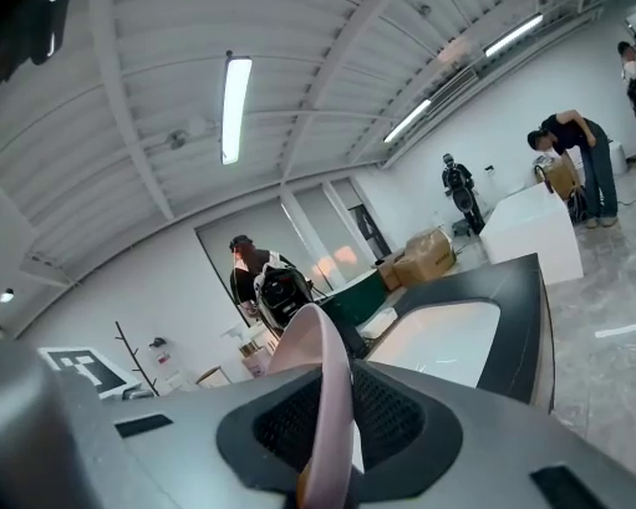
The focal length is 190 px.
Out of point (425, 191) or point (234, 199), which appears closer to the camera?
point (234, 199)

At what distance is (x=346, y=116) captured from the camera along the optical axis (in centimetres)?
279.1

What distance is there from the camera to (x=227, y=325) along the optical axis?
253.9 centimetres

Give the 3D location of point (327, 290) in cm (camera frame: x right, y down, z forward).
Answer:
(17.5, 66.1, 341.2)

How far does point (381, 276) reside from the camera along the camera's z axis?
301.4 cm

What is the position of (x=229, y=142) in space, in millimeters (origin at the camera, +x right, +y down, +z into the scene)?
(-939, -1167, 1786)

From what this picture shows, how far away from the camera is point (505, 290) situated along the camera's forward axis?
311 mm

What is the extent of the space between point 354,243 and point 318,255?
95.5 centimetres

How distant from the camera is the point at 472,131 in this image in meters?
2.843

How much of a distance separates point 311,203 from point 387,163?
2512 mm

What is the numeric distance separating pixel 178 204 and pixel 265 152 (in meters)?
1.547

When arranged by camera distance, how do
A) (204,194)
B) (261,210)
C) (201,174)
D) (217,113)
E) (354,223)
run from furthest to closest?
(354,223)
(261,210)
(204,194)
(201,174)
(217,113)

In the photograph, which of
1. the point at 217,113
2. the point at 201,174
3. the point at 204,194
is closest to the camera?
the point at 217,113

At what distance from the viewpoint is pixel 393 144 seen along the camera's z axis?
4385 mm

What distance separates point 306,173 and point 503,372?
154.54 inches

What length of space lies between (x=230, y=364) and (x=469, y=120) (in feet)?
20.448

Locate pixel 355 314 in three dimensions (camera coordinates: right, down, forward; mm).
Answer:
(549, 896, 2689)

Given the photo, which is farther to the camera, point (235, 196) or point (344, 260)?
point (344, 260)

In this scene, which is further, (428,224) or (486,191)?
(428,224)

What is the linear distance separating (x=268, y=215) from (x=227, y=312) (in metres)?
1.814

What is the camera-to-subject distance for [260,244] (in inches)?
127.21

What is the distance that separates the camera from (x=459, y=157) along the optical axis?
10.875 feet

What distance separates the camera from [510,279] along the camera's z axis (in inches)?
12.87
